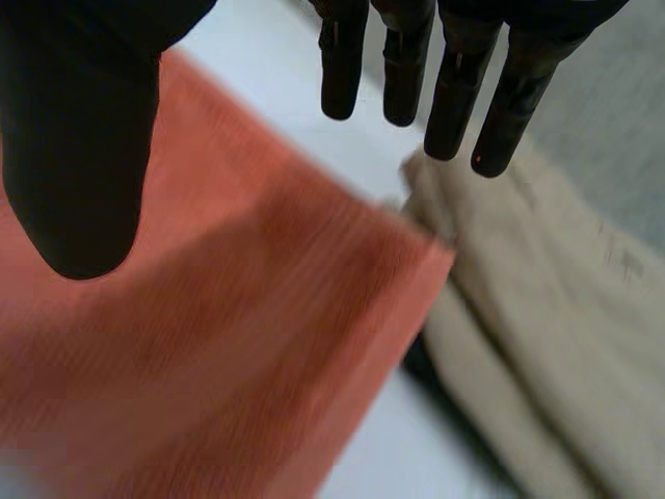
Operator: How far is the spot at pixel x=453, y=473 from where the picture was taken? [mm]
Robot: approx. 226 millimetres
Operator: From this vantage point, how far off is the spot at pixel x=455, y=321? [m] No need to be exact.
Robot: approx. 0.22 metres
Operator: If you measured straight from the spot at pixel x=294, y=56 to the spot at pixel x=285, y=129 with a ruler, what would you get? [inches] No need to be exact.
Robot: approx. 7 inches
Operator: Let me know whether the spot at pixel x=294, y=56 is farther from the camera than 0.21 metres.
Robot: yes
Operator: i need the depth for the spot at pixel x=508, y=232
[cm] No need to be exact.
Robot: approx. 21 centimetres
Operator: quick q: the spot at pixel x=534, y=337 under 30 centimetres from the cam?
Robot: yes
